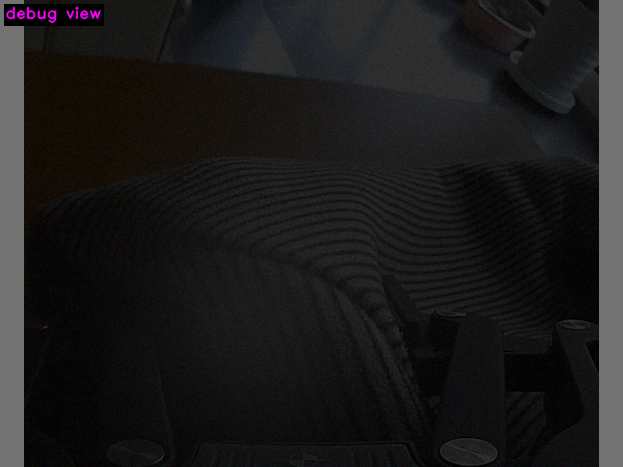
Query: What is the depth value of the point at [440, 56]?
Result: 192 cm, roughly.
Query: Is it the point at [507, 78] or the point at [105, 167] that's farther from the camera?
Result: The point at [507, 78], by depth.
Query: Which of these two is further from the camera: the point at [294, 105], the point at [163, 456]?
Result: It would be the point at [294, 105].
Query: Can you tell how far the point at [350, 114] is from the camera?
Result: The point at [350, 114] sits about 37 cm away.
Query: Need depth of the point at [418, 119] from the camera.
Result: Around 41 cm.
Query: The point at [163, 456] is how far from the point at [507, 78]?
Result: Around 221 cm.
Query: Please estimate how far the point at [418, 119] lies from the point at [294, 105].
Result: My estimate is 11 cm.
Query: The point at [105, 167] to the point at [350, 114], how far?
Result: The distance is about 18 cm.
